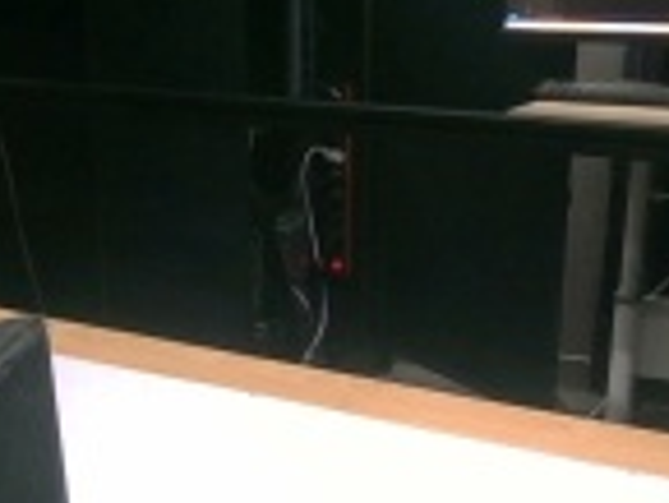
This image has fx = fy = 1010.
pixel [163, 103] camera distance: 142 cm
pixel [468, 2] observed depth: 213 cm
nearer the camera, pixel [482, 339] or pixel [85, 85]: pixel [85, 85]
